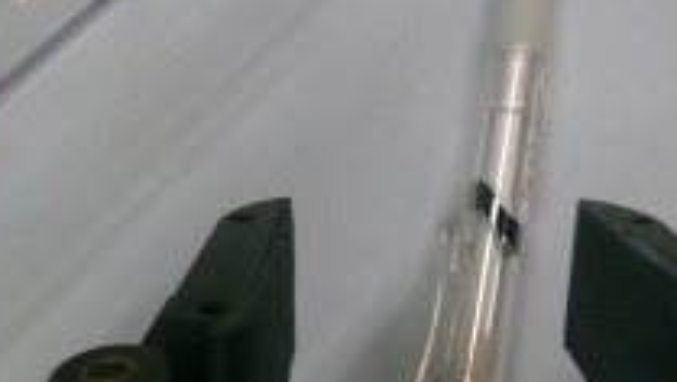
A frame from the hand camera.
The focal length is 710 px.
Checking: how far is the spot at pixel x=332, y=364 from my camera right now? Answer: 12.9 centimeters
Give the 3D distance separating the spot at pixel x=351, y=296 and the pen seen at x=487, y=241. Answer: 2.9 centimeters
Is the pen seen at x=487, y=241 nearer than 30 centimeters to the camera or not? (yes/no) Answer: Yes
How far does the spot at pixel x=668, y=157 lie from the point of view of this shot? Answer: 14.4 centimeters
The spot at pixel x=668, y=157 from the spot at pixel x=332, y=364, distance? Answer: 8.2 centimeters
